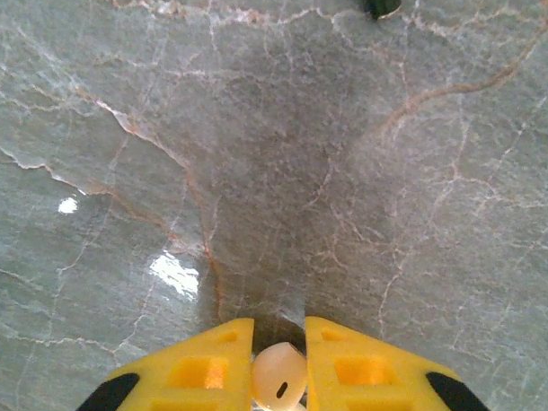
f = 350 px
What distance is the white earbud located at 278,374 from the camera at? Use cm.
8.3 centimetres
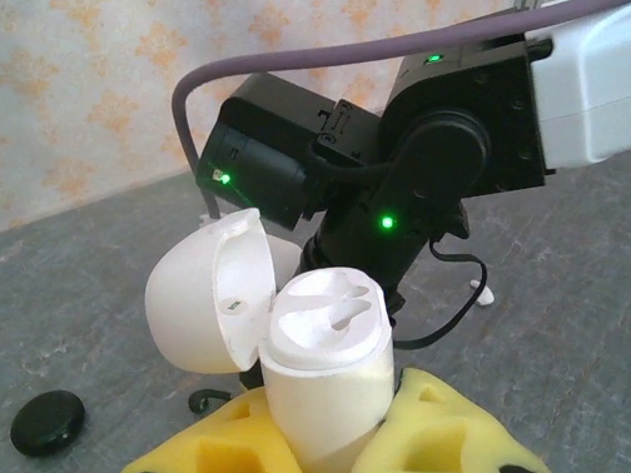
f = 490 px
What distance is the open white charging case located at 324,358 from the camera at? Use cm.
6.9 centimetres
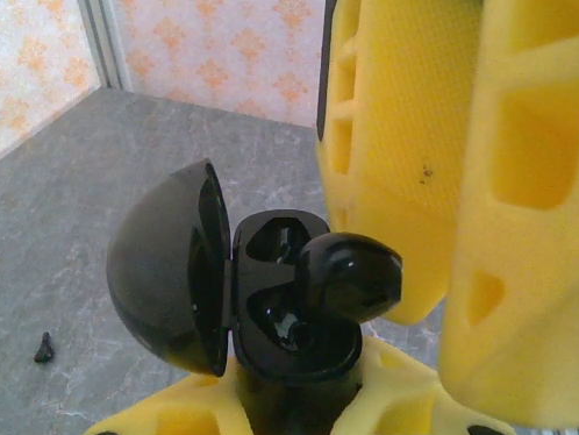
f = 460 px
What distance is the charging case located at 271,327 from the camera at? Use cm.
7.5 centimetres
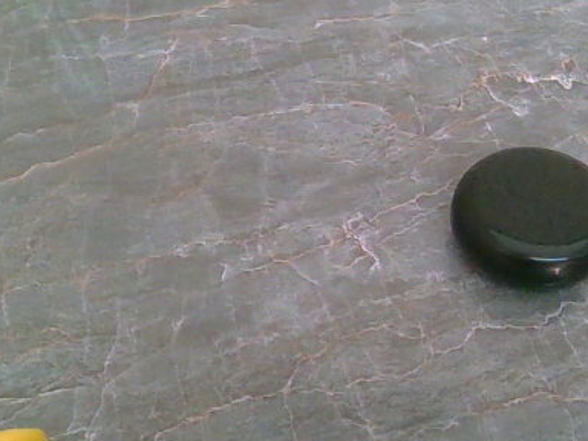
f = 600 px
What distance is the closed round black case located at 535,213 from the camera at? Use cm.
17.1 centimetres
